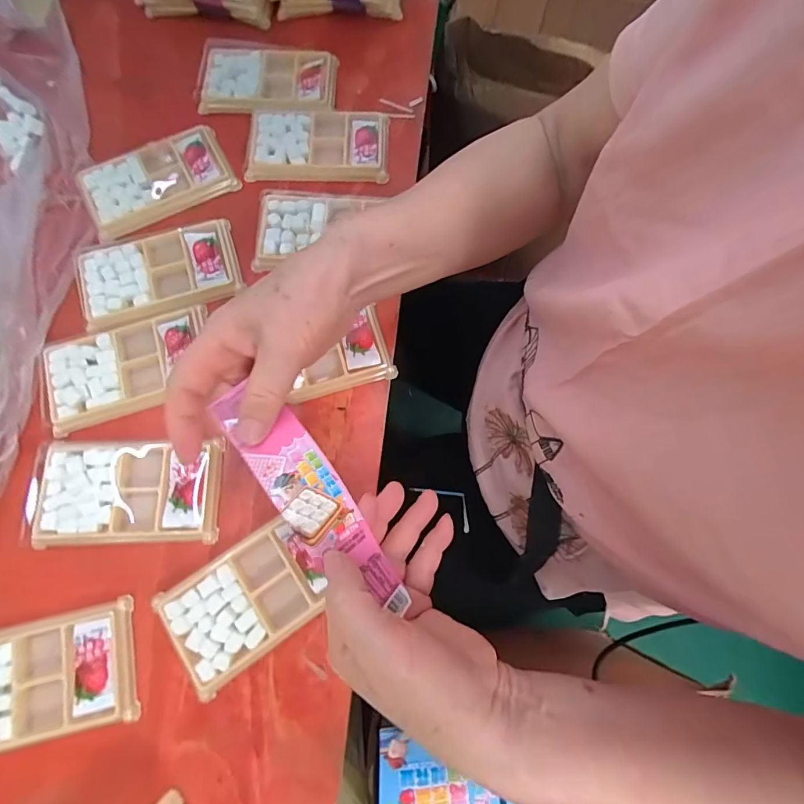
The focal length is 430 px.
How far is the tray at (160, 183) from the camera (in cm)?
41.2
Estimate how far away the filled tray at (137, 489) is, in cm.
33.5
